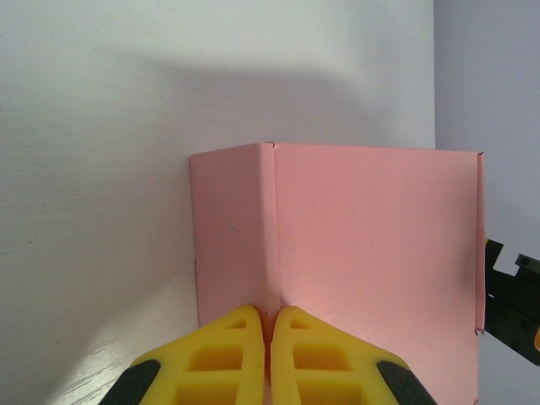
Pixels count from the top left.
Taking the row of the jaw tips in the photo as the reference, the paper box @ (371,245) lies above it.
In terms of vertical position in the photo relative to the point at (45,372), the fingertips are further up.
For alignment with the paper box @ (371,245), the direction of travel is right.
